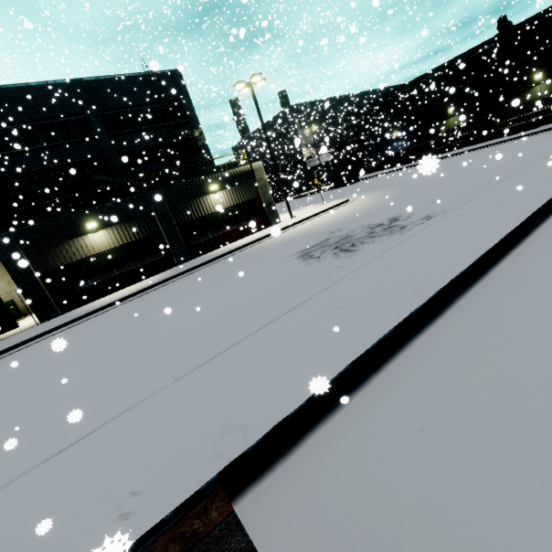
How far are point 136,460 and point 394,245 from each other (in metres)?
7.84

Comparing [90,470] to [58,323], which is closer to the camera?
[90,470]

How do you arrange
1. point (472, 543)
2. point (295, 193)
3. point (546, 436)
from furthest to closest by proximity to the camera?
point (295, 193), point (546, 436), point (472, 543)

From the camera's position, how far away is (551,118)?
26.6 metres

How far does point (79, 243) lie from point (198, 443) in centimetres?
1729

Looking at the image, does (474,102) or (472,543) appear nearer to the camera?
(472,543)

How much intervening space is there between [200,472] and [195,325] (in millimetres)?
5572

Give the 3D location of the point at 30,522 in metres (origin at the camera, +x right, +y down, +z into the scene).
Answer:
(-2.87, 2.88, 3.39)

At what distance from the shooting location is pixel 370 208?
17465 millimetres

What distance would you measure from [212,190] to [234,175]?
7.07 feet

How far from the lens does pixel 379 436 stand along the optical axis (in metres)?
3.49

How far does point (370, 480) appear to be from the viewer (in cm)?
304

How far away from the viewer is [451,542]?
7.74 feet

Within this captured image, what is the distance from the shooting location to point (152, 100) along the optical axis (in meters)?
25.8

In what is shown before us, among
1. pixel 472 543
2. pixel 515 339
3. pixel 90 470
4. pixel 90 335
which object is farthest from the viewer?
pixel 90 335

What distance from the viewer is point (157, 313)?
36.9ft

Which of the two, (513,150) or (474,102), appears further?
(474,102)

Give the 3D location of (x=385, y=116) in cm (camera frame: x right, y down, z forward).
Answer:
(1853, -2699, 4992)

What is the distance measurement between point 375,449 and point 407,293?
311cm

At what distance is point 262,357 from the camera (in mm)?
5135

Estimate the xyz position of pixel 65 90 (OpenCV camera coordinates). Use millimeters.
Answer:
(-15939, -13990, 22573)

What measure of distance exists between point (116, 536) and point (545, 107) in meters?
42.1

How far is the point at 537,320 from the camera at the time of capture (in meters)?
4.45
